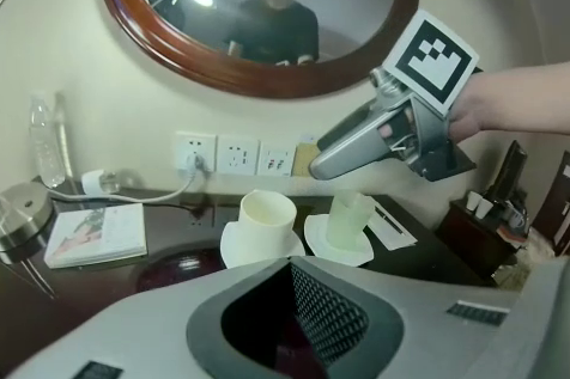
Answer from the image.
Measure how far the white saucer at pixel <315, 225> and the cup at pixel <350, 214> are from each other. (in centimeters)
11.3
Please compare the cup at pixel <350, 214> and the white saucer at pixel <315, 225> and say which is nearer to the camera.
cup
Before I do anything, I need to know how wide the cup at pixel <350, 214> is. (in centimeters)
6.4
